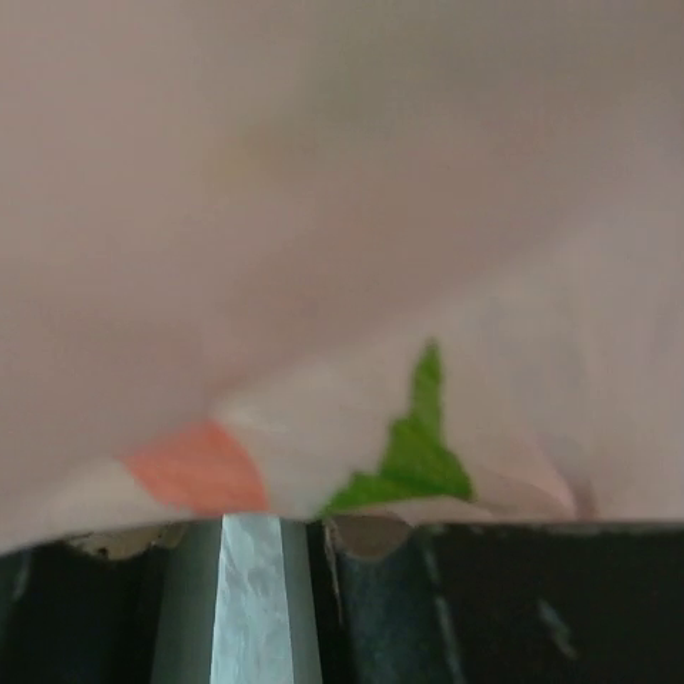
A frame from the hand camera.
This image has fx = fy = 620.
<question>What distance is the plastic bag at (60, 228) from the robot's fingertips? Report lengths in inches. Reply in plain English.</question>
<answer>Something like 2.7in.</answer>
